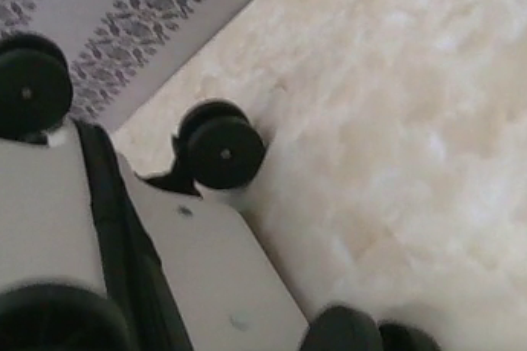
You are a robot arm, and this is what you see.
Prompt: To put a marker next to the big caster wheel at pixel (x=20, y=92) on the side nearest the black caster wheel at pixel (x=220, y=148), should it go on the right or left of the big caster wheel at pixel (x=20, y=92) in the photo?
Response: right

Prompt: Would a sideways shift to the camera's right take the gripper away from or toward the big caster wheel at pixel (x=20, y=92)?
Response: away from

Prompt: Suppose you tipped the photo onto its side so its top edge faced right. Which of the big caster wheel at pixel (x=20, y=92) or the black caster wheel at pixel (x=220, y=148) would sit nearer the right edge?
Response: the big caster wheel

